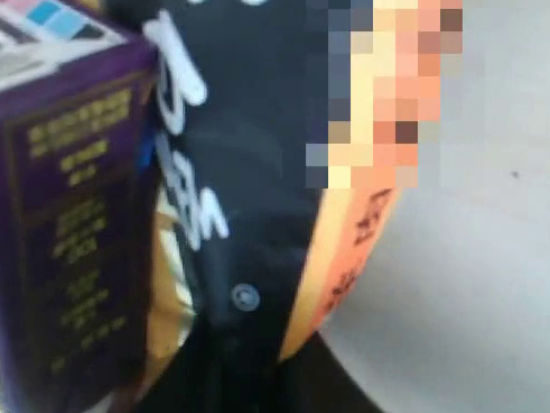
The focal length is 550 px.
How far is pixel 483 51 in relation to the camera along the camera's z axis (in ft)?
0.342

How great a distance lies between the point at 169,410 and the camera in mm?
80

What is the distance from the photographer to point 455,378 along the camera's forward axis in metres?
0.115

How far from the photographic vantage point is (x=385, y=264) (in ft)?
0.404

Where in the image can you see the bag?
[259,122]

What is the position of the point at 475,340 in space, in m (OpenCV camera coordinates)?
(0.039, 0.026, 0.111)

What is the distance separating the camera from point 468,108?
0.107m

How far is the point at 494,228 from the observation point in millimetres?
106

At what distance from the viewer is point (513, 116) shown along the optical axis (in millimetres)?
102

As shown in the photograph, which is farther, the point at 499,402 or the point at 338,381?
the point at 499,402

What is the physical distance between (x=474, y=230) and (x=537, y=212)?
0.47 inches

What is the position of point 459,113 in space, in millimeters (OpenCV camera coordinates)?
(36, -18, 108)

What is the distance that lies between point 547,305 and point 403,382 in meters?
0.036

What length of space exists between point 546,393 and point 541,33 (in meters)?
0.064

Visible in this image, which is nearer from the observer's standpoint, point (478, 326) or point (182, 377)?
point (182, 377)

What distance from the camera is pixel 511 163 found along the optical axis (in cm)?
10.3

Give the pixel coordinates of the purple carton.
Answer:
(24, 235)
